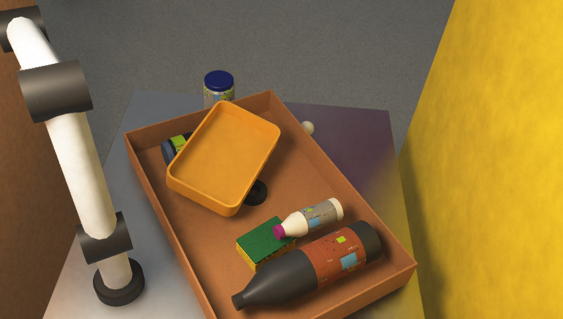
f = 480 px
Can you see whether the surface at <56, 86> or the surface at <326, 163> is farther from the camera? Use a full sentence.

For the surface at <56, 86> versus the surface at <326, 163>, the deeper object is the surface at <326, 163>.

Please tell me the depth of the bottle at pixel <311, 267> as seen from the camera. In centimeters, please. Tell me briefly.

The bottle at pixel <311, 267> is at a depth of 91.3cm.

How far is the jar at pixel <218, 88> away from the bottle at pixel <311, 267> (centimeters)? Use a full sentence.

The direct distance between the jar at pixel <218, 88> and the bottle at pixel <311, 267> works out to 54.1cm.

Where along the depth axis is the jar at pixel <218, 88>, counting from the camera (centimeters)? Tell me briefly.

The depth of the jar at pixel <218, 88> is 122.4cm.

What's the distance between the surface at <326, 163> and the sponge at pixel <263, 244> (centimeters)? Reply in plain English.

Straight-line distance, the surface at <326, 163> to the sponge at pixel <263, 244>: 26.6cm.

